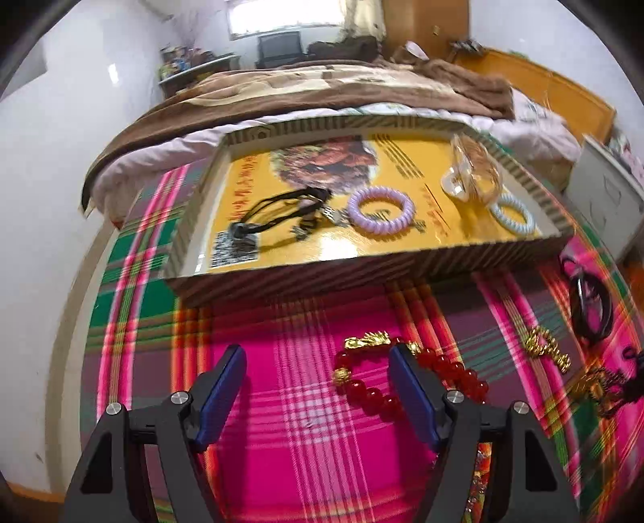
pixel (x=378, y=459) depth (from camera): 9.5 centimetres
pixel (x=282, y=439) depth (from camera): 10.4 centimetres
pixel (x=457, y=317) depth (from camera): 13.5 centimetres
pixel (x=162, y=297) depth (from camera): 15.9 centimetres
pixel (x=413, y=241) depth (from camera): 16.7 centimetres
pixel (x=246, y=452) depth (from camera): 10.0 centimetres
